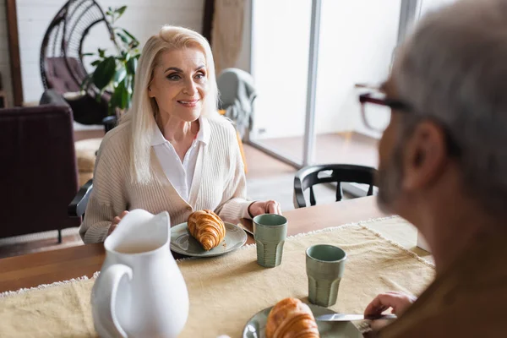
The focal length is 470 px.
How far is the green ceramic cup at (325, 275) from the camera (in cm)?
90.5
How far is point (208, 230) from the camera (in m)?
1.15
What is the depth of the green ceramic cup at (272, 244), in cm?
105.6
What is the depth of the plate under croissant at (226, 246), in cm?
117.7
